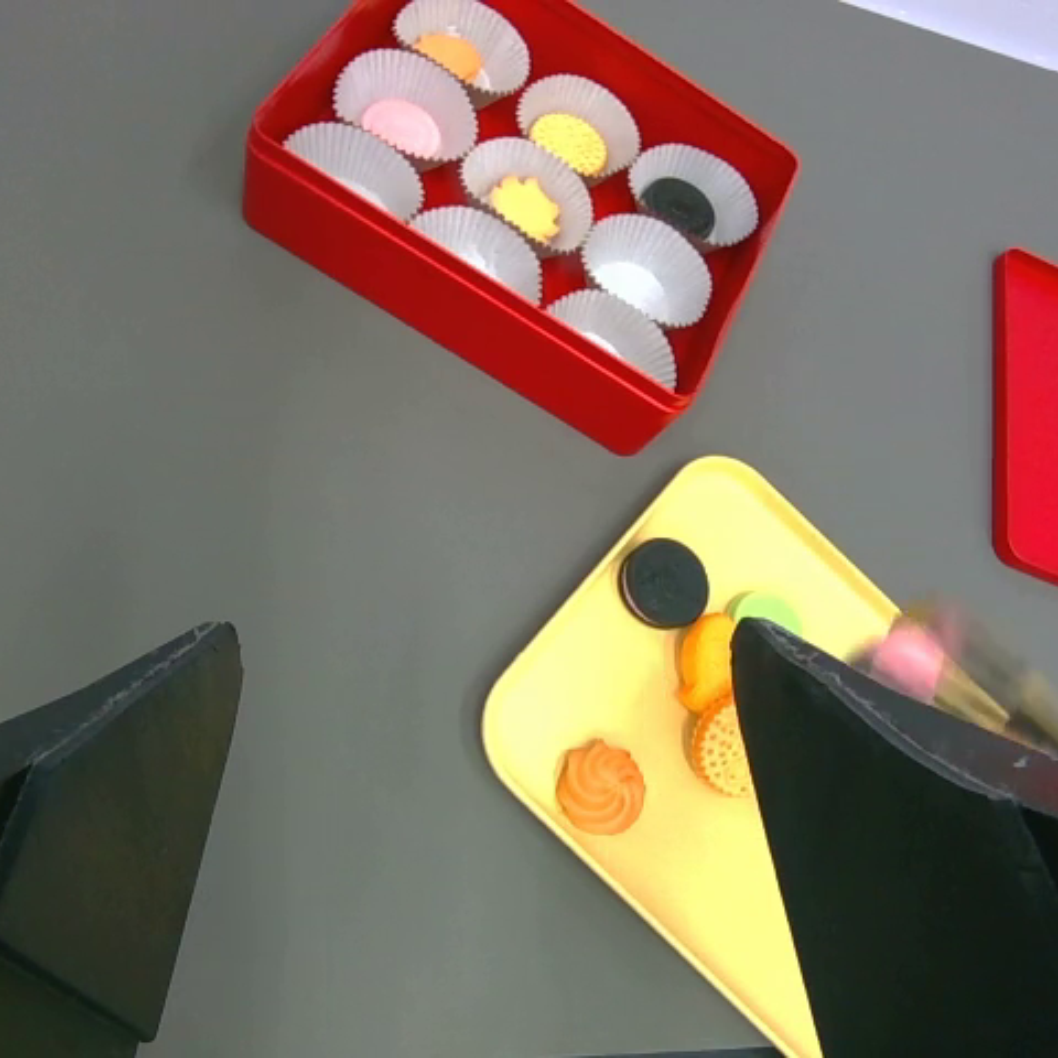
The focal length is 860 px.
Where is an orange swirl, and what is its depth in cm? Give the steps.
Pixel: (602, 781)
Endpoints: (589, 832), (612, 747)
Size in pixels = sqrt((612 - 589)^2 + (832 - 747)^2) = 88 px
Actual size ≈ 3.9 cm
Distance = focal length * actual size / size in pixels = 860 * 3.9 / 88 = 38.1 cm
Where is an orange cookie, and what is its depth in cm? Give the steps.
Pixel: (704, 651)
Endpoints: (702, 711), (708, 616)
Size in pixels = sqrt((708 - 702)^2 + (711 - 616)^2) = 95 px
Actual size ≈ 4.6 cm
Distance = focal length * actual size / size in pixels = 860 * 4.6 / 95 = 41.6 cm
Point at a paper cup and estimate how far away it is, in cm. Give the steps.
Pixel: (474, 236)
Endpoints: (431, 209), (541, 277)
Size in pixels = sqrt((541 - 431)^2 + (277 - 209)^2) = 129 px
Actual size ≈ 6.7 cm
Distance = focal length * actual size / size in pixels = 860 * 6.7 / 129 = 44.7 cm
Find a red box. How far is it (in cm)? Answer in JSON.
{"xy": [298, 208], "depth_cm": 41.0}
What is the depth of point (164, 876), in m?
0.12
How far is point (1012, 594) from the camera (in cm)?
51.0
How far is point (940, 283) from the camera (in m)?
0.58
